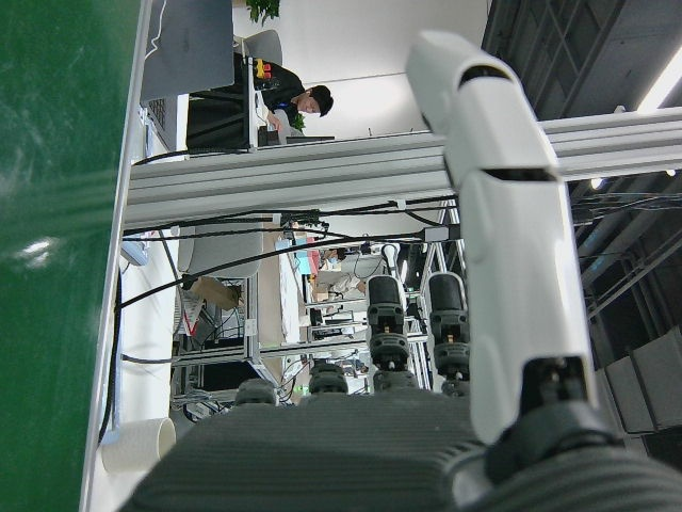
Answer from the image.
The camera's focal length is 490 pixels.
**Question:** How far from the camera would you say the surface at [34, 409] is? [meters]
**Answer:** ~0.223m.

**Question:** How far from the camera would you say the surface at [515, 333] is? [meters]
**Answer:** ~0.074m.

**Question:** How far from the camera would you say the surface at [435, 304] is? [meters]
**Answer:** ~0.225m.

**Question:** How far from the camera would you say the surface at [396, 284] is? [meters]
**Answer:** ~0.240m.

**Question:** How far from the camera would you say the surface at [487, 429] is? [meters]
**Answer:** ~0.076m.

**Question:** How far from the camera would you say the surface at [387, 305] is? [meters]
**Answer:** ~0.229m.

